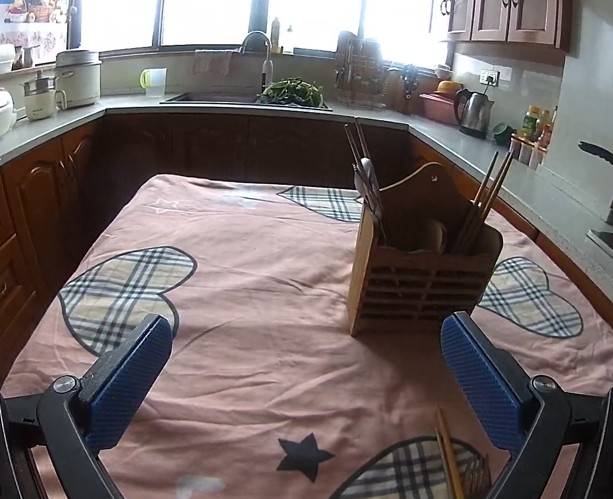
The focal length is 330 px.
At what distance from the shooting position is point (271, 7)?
1658 millimetres

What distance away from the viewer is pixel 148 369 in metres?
0.09

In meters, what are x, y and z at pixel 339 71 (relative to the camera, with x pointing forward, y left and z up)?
(1.562, -0.179, 0.935)

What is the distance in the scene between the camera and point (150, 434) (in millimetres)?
222

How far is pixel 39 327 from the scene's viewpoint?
0.28 metres

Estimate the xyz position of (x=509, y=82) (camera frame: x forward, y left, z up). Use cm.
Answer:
(130.4, -106.0, 83.7)

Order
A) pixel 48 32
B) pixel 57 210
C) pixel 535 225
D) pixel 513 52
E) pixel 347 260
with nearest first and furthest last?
pixel 347 260 < pixel 535 225 < pixel 57 210 < pixel 513 52 < pixel 48 32

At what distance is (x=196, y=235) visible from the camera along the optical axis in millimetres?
494

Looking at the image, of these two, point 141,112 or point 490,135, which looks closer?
point 141,112

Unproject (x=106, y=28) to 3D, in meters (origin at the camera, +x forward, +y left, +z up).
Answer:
(1.572, 1.390, 1.483)

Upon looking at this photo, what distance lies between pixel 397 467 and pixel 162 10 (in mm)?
2408

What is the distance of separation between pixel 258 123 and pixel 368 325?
119.6 cm

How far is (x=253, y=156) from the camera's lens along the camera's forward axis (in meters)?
1.42

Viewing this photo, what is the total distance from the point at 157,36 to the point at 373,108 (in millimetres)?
1474

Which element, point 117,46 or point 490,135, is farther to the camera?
point 117,46

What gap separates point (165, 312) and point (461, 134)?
59.36 inches

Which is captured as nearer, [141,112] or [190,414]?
[190,414]

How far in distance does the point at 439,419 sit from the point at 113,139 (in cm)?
161.7

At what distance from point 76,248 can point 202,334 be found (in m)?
1.21

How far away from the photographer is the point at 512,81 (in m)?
1.28

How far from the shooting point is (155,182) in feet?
2.08

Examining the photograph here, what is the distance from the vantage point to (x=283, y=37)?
64.59 inches

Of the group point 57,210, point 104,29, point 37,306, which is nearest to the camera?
point 37,306
